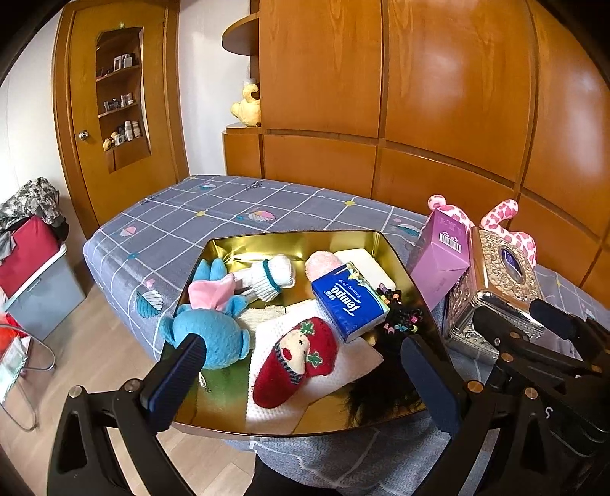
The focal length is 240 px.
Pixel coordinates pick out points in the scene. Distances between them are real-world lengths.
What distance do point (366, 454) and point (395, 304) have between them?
172 millimetres

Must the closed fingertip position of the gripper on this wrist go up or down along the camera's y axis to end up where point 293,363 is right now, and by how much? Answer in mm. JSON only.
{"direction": "down", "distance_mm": 48}

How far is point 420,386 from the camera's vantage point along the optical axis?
0.267 ft

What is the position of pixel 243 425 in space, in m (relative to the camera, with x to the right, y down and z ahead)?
(-0.056, 0.150, 0.178)

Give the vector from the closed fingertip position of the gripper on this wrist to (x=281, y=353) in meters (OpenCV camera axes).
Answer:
(-0.018, 0.040, 0.061)

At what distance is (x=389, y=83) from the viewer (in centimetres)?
40.6

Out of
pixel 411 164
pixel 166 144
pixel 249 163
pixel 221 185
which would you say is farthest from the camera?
pixel 166 144

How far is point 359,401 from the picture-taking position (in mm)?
200

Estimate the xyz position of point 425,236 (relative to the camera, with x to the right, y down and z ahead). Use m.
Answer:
(0.175, -0.042, 0.301)

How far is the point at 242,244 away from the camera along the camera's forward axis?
35.9 cm

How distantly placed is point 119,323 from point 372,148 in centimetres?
128.3

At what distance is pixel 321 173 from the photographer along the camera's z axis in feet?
2.140

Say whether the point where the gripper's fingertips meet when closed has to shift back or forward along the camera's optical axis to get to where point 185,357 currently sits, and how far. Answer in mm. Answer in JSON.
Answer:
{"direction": "back", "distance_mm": 46}

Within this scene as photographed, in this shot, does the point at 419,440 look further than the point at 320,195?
No

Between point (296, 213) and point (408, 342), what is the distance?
45.1 cm

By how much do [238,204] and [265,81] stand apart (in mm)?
417

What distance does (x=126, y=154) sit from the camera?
171.2 centimetres

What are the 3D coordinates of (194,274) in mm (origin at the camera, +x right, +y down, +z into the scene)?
(-139, 11, 278)

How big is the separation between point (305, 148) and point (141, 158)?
5.294ft

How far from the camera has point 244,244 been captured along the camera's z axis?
1.176 feet

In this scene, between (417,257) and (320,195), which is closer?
(417,257)

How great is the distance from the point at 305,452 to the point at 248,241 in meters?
0.297

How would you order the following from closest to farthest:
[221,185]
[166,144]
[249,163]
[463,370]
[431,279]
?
[463,370] → [431,279] → [221,185] → [249,163] → [166,144]

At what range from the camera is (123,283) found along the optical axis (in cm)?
34.3

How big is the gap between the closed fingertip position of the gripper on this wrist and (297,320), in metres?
0.116

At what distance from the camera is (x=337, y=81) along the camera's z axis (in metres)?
0.463

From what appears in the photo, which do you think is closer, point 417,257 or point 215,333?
point 215,333
